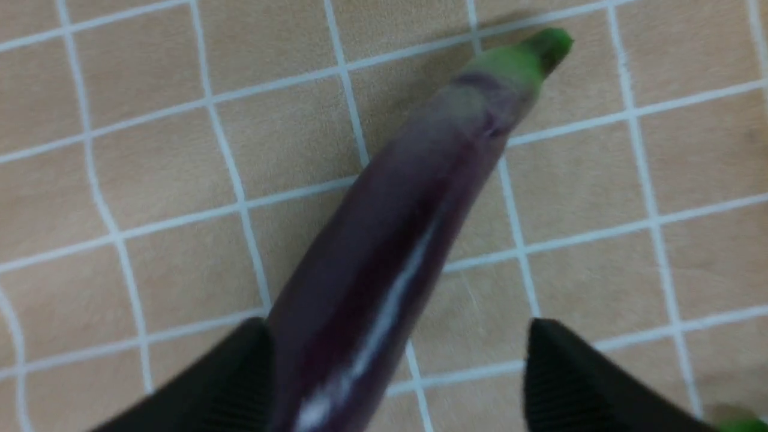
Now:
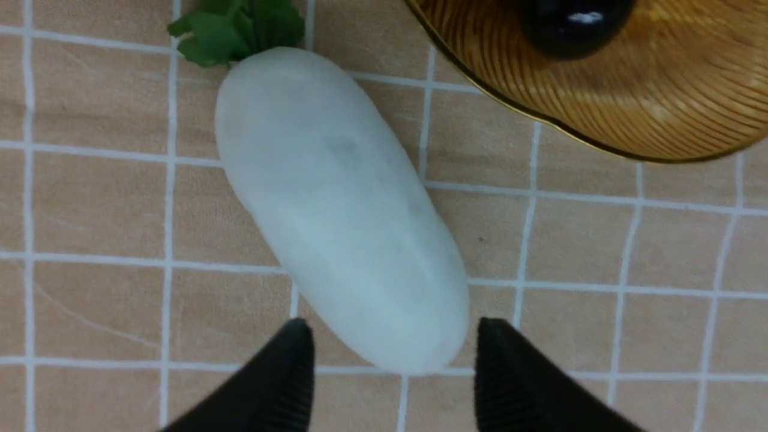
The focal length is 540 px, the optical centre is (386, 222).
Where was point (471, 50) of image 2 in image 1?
out of view
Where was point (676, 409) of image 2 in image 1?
out of view
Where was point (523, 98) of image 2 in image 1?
out of view
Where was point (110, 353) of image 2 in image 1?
out of view
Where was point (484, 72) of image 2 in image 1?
out of view
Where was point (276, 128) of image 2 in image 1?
out of view
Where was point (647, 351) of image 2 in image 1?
out of view
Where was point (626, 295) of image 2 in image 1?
out of view
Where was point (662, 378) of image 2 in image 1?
out of view
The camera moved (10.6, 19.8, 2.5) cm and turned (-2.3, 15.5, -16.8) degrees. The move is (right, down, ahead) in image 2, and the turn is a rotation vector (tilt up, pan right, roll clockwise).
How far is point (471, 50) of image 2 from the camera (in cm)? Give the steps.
Same point in image 1: out of view, so can't triangulate
Estimated depth ≈ 21.2 cm
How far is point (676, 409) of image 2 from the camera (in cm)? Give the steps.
Same point in image 1: out of view, so can't triangulate
Estimated depth ≈ 28.2 cm
